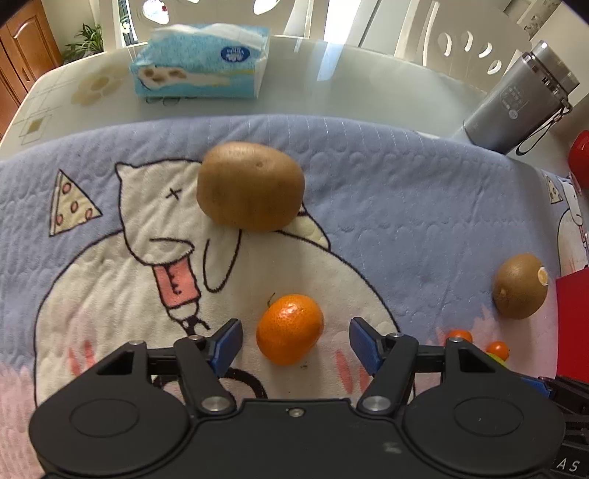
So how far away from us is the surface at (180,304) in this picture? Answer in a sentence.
In this image, the depth of the surface at (180,304) is roughly 6.2 inches.

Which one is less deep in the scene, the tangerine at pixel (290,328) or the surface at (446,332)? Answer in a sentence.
Comparing how far the tangerine at pixel (290,328) and the surface at (446,332) are from the camera, the nearer is the tangerine at pixel (290,328).

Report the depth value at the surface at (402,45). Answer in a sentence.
From where the picture was taken, the surface at (402,45) is about 14.2 inches away.

